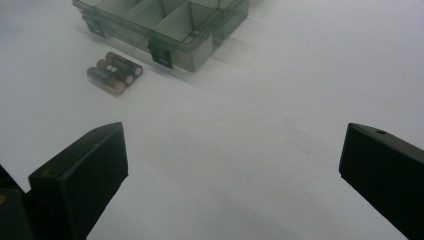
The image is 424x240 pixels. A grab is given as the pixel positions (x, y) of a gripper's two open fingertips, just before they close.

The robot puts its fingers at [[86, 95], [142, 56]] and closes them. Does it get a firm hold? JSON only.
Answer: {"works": false, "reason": "blocked"}

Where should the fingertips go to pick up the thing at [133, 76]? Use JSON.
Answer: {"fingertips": [[97, 91], [135, 61]]}

